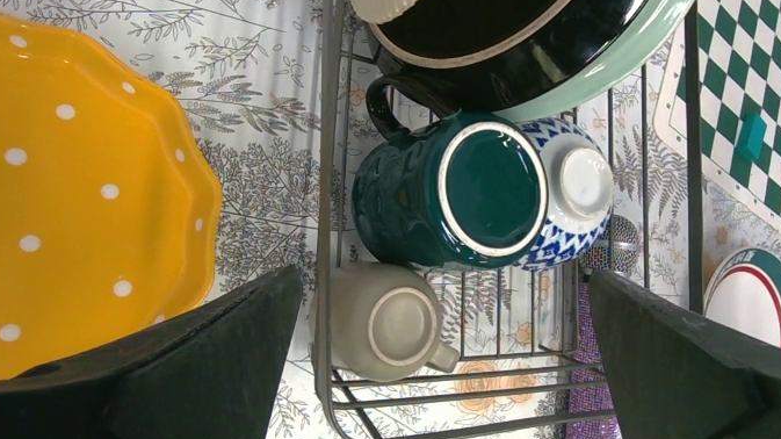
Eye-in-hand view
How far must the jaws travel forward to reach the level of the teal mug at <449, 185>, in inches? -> Approx. 3.4 in.
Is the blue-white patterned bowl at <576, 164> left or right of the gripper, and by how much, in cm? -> From here, 8.7 cm right.
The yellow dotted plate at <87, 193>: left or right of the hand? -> Left, that's it.
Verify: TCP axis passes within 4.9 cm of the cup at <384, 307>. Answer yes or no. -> no
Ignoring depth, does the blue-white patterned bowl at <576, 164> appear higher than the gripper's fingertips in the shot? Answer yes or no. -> Yes.
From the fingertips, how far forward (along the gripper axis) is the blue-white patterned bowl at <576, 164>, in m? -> Close to 0.156 m.
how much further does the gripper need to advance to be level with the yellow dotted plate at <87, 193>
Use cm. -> Estimated 8.8 cm.
